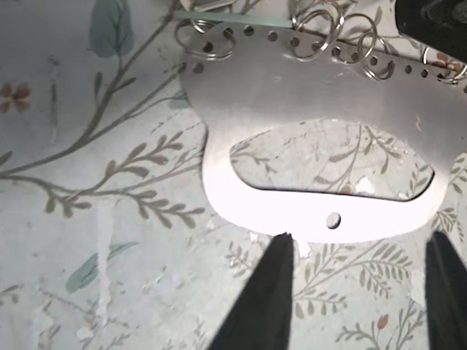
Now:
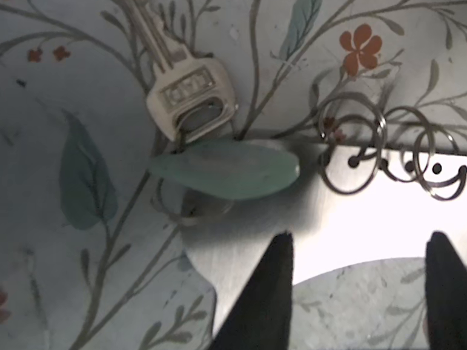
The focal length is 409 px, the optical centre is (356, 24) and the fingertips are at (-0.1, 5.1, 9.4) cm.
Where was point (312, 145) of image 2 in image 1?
[288, 32]
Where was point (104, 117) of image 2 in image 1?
out of view
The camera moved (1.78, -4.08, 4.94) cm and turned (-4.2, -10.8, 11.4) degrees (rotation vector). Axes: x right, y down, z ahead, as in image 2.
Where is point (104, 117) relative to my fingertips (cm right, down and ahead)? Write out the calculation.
Same point in image 1: out of view, so can't triangulate
Estimated depth ≈ 12.2 cm
Right of the camera ≈ -7.6 cm
Down from the camera ≈ 2.6 cm
From the fingertips = (right, down, depth) - fingertips = (-7.6, 2.6, 12.2) - (-0.1, 5.1, 9.4) = (-7.5, -2.5, 2.8) cm
If I closed now, would that point be between the fingertips? no
